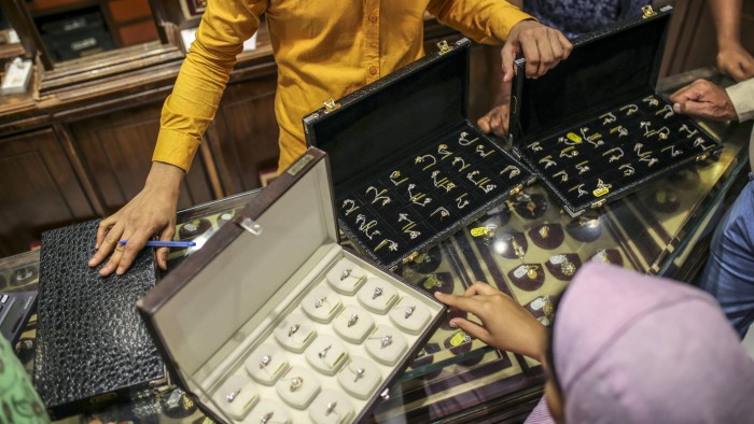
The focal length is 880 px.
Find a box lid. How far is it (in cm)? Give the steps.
Location: (242, 271)
Edges: (165, 355), (326, 164)
Apparent span = √((326 − 165)² + (355 − 164)²) = 250 px
True span ≈ 29.1 cm
Distance = focal length × true span / apparent span = 880 × 29.1 / 250 = 102.4 cm
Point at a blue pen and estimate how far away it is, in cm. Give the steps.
Location: (166, 243)
Edges: (121, 242), (195, 244)
Apparent span = √((195 − 121)² + (244 − 242)²) = 74 px
True span ≈ 9.9 cm
Distance = focal length × true span / apparent span = 880 × 9.9 / 74 = 117.7 cm
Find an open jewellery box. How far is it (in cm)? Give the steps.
Location: (412, 157)
Edges: (379, 260), (446, 43)
Apparent span = √((446 − 379)² + (260 − 43)²) = 227 px
True span ≈ 32.8 cm
Distance = focal length × true span / apparent span = 880 × 32.8 / 227 = 127.2 cm
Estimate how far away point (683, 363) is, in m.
0.793
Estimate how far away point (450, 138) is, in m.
1.351
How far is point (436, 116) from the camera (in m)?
1.332
